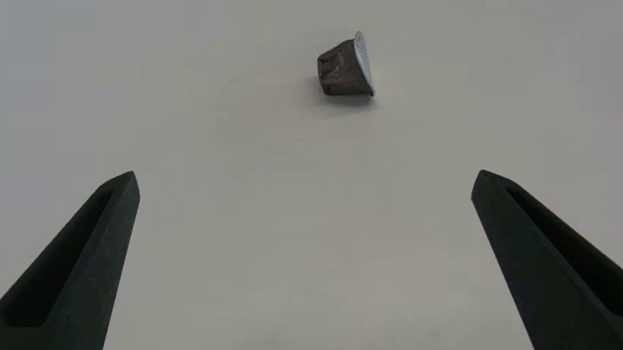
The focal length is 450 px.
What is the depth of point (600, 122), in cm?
22.3
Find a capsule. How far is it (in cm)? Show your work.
Location: (346, 69)
Opposite edges: (338, 44), (348, 96)
Apparent span = √((348 - 338)² + (96 - 44)²) = 53 px
Real span ≈ 2.8 cm
Distance = focal length × real span / apparent span = 450 × 2.8 / 53 = 23.8 cm
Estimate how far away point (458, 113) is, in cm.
23.6
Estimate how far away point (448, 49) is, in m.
0.254
